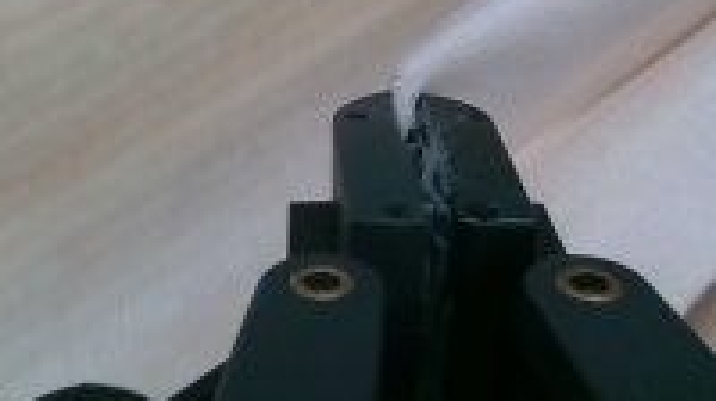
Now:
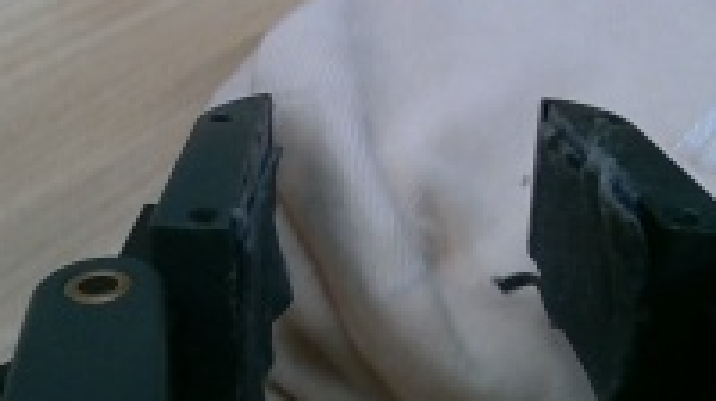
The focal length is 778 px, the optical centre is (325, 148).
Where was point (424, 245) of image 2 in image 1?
hidden
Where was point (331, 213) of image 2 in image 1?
hidden
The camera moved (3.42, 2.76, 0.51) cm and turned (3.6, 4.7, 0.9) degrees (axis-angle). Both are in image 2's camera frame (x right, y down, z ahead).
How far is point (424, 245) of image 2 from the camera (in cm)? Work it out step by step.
In image 1: hidden, so can't triangulate
Depth by eye: about 10.1 cm
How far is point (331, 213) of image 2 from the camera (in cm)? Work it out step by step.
In image 1: hidden, so can't triangulate
Depth by eye: about 9.8 cm
